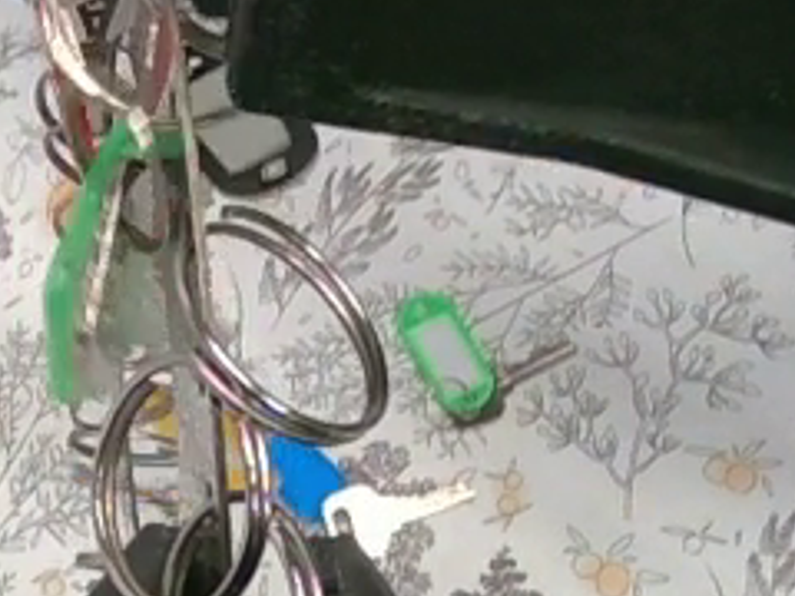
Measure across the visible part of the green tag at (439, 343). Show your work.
Real size: about 5.0 cm
Opposite edges: (411, 300), (484, 410)
Size in pixels = sqrt((484 - 411)^2 + (410 - 300)^2) = 132 px
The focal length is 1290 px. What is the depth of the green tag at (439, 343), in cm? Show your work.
Distance = focal length * real size / size in pixels = 1290 * 5.0 / 132 = 48.9 cm
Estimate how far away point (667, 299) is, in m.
0.47
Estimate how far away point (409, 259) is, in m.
0.48
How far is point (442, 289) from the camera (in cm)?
47.8
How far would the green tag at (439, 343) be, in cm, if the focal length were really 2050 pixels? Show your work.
Distance = focal length * real size / size in pixels = 2050 * 5.0 / 132 = 77.7 cm
